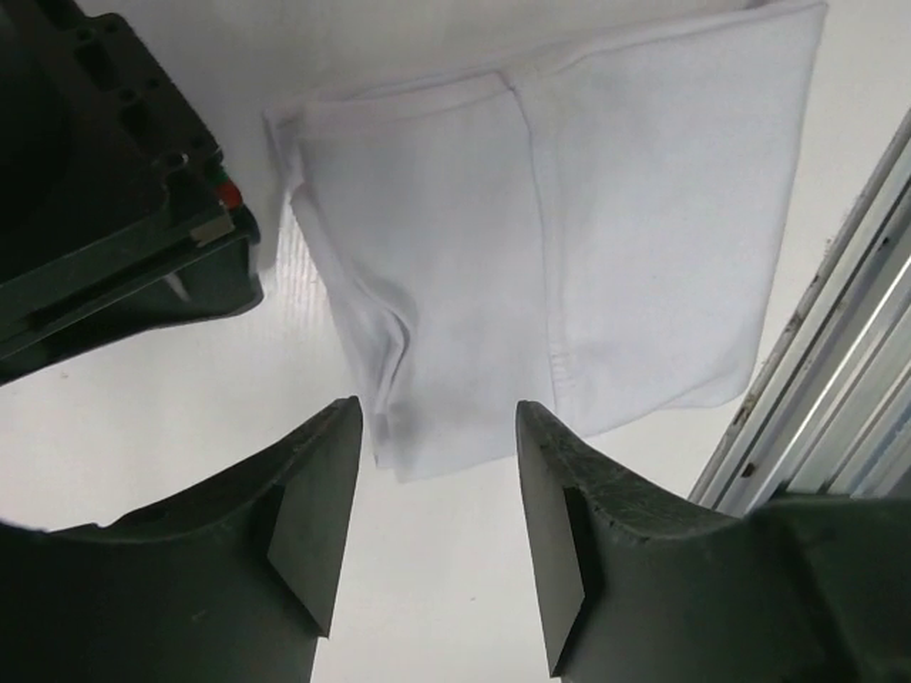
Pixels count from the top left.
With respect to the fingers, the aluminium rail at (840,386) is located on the right.
